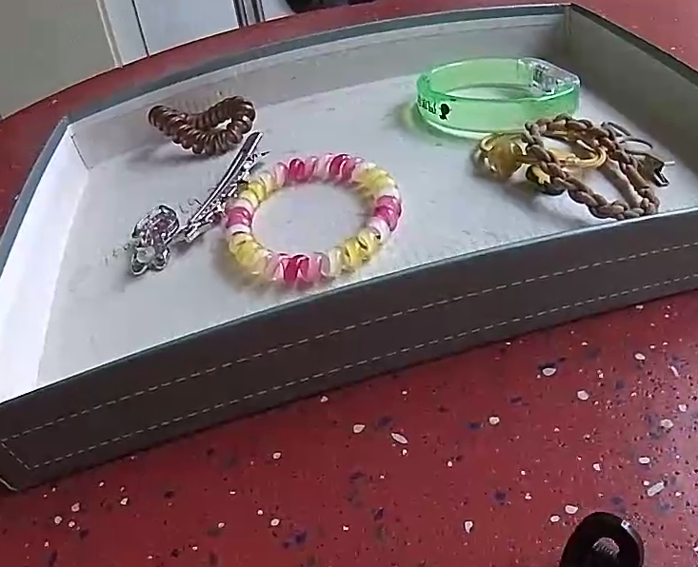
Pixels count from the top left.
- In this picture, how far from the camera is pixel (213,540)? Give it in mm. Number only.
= 131
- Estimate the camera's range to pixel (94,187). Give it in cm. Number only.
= 28.3
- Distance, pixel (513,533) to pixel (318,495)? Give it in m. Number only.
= 0.048
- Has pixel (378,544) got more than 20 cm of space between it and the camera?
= no
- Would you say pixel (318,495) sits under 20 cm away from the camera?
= yes
